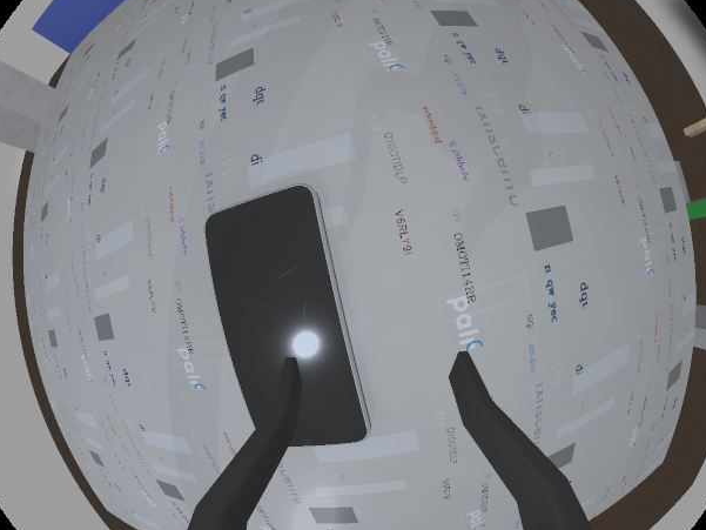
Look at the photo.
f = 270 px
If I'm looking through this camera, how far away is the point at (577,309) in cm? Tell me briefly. Roughly 12.5 centimetres from the viewpoint.
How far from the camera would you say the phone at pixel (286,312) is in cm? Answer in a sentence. That's 13.4 centimetres.
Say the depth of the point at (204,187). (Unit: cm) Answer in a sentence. The camera is 15.0 centimetres from the point at (204,187).
